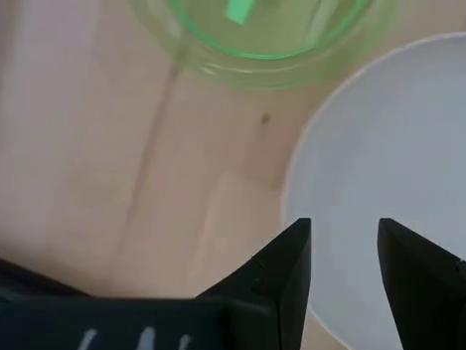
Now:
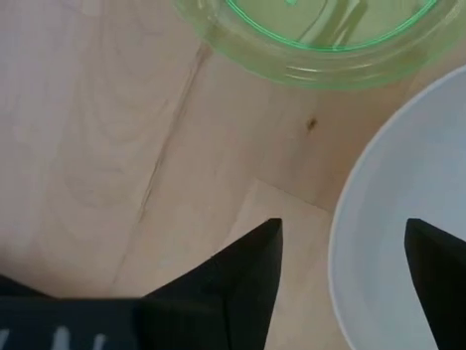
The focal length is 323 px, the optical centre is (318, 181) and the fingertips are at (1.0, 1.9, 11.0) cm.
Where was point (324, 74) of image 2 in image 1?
[272, 77]
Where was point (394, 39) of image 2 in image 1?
[326, 43]
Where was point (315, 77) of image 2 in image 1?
[265, 79]
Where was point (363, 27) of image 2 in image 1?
[298, 39]
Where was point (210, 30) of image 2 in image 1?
[178, 54]
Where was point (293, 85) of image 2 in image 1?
[248, 88]
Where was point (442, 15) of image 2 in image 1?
[361, 17]
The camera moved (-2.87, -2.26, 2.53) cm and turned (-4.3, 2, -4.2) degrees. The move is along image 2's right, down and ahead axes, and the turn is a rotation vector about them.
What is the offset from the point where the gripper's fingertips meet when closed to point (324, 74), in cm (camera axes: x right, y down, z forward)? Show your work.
Same point in image 1: (272, 77)
Lens distortion: small
With the camera's turn undone = (272, 77) rotated by (4.3, -2, 4.2) degrees = (268, 45)
Shift in x = 268 - 324 = -56 px
Pixels from centre = 268 - 318 = -50 px
Depth = (focal length · move right - pixels from centre · move ahead) / shift = (323 · (-2.87) - (-50) · 2.53) / (-56) = (-927.01 - (-126.5)) / (-56) = -800.51 / (-56) = 14.3 cm
Right of the camera = (x - centre x) · depth / focal length = (324 - 318) · 14.3 / 323 = 0.3 cm
Down from the camera = (y - centre y) · depth / focal length = (74 - 181) · 14.3 / 323 = -4.7 cm
From the fingertips = (right, down, depth) - fingertips = (0.3, -4.7, 14.3) - (1.0, 1.9, 11.0) = (-0.7, -6.6, 3.3) cm
Between the fingers? no
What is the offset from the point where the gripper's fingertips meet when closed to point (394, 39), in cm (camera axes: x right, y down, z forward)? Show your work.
Same point in image 1: (326, 43)
Lens distortion: small
With the camera's turn undone = (326, 43) rotated by (4.3, -2, 4.2) degrees = (326, 14)
Shift in x = 326 - 394 = -68 px
Pixels from centre = 326 - 318 = 8 px
Depth = (focal length · move right - pixels from centre · move ahead) / shift = (323 · (-2.87) - 8 · 2.53) / (-68) = (-927.01 - 20.24) / (-68) = -947.25 / (-68) = 13.9 cm
Right of the camera = (x - centre x) · depth / focal length = (394 - 318) · 13.9 / 323 = 3.3 cm
Down from the camera = (y - centre y) · depth / focal length = (39 - 181) · 13.9 / 323 = -6.1 cm
From the fingertips = (right, down, depth) - fingertips = (3.3, -6.1, 13.9) - (1.0, 1.9, 11.0) = (2.3, -8.0, 2.9) cm
Between the fingers? no
